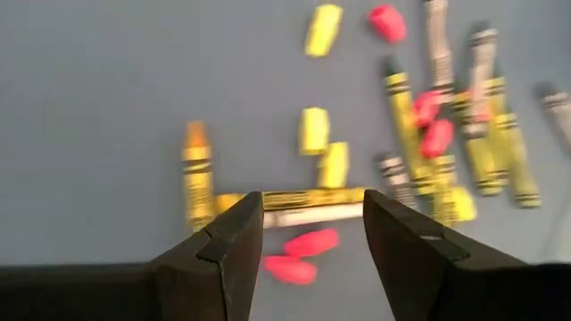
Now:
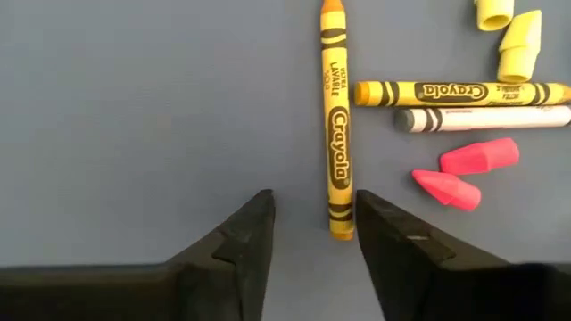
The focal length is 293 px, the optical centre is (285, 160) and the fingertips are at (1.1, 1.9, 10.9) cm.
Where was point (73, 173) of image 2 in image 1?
out of view
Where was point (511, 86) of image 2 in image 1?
[328, 192]
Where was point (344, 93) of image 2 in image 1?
[204, 206]
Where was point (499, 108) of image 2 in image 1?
[322, 207]
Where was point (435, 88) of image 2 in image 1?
[278, 197]
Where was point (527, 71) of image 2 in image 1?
[336, 184]
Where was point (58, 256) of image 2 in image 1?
out of view
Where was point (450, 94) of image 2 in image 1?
[287, 201]
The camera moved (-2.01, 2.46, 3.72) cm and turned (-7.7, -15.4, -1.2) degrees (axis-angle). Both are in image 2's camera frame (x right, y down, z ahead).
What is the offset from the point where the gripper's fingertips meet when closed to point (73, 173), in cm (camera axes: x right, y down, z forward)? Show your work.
In image 1: out of view, so can't triangulate
Depth ≈ 9.6 cm
Right of the camera = (x - centre x) · depth / focal length = (73 - 285) · 9.6 / 293 = -6.9 cm
Down from the camera = (y - centre y) · depth / focal length = (173 - 160) · 9.6 / 293 = 0.4 cm
Offset = (right, down, depth) - fingertips = (-6.9, 0.4, 9.6) - (1.1, 1.9, 10.9) = (-8.0, -1.5, -1.3) cm
Between the fingers? no
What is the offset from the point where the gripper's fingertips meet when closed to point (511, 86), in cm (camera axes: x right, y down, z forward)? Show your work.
In image 1: (328, 192)
Lens distortion: small
Without the rotation = (328, 192) rotated by (7.7, 15.4, 1.2) degrees = (413, 155)
Disparity in x = 413 - 511 = -98 px
Pixels from centre = 413 - 285 = 128 px
Depth = (focal length · move right - pixels from centre · move ahead) / disparity = (293 · (-2.01) - 128 · 3.72) / (-98) = (-588.93 - 476.16) / (-98) = -1065.09 / (-98) = 10.9 cm
Right of the camera ≈ 8.6 cm
Down from the camera ≈ -2.8 cm
Offset = (right, down, depth) - fingertips = (8.6, -2.8, 10.9) - (1.1, 1.9, 10.9) = (7.5, -4.7, 0.0) cm
Between the fingers? no
